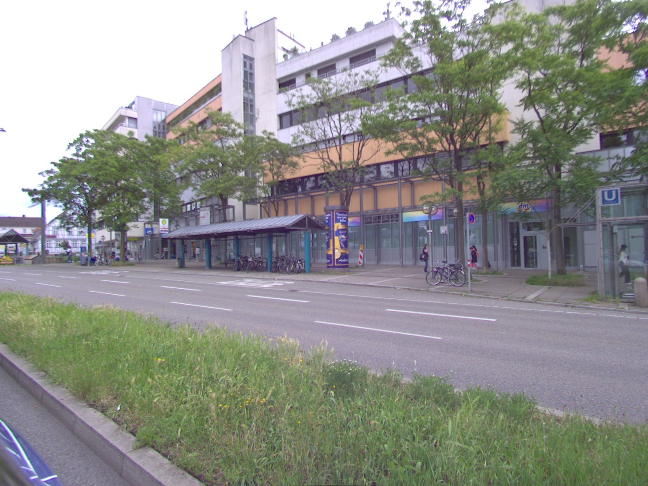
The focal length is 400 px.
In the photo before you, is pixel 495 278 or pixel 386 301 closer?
pixel 386 301

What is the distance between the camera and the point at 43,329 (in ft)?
20.0

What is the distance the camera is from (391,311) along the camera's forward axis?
1101 cm

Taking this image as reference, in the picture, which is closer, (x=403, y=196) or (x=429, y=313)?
(x=429, y=313)

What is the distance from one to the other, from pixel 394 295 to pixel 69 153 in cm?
3581

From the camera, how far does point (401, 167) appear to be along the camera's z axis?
37.2m

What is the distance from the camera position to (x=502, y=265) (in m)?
27.6

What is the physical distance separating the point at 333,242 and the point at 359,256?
32.4ft

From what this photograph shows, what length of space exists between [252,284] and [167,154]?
84.1ft

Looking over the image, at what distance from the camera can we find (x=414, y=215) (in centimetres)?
2895

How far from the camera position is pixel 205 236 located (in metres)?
34.4

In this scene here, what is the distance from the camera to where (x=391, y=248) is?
32.7 meters

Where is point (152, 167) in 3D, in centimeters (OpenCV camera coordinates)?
(-1618, -699, 3878)

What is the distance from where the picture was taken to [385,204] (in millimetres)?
33053

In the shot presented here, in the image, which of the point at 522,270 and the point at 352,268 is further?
the point at 352,268

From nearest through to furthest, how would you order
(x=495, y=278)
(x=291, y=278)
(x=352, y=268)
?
1. (x=495, y=278)
2. (x=291, y=278)
3. (x=352, y=268)

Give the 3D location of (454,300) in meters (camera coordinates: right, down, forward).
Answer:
(4.54, 1.94, 13.92)

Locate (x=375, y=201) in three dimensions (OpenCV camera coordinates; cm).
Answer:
(432, -339, 3332)

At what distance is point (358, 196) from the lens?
114ft

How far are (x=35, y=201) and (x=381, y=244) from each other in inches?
1410

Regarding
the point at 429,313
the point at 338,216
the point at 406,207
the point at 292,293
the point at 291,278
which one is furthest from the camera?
the point at 406,207

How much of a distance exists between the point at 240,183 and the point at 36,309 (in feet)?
73.6

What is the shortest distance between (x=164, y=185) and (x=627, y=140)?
3868 cm
